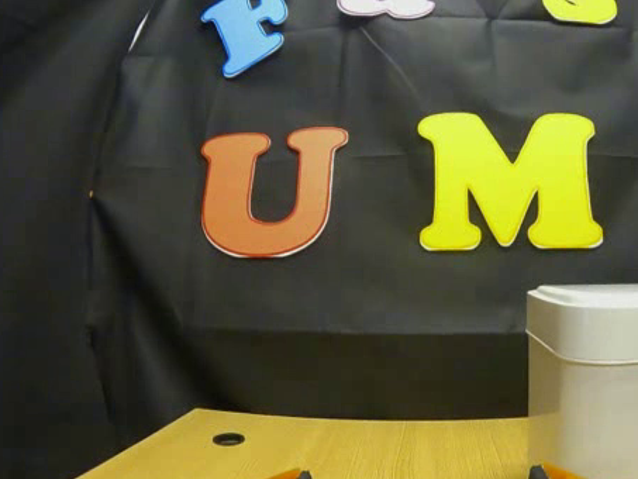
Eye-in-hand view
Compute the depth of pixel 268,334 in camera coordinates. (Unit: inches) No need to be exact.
31 in.
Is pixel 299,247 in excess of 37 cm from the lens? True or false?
True.
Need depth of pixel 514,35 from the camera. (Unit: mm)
832 mm.
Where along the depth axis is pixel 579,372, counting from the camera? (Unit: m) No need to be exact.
0.25 m.
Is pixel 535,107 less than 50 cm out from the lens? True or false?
False.
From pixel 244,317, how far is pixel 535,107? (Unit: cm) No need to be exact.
73 cm.
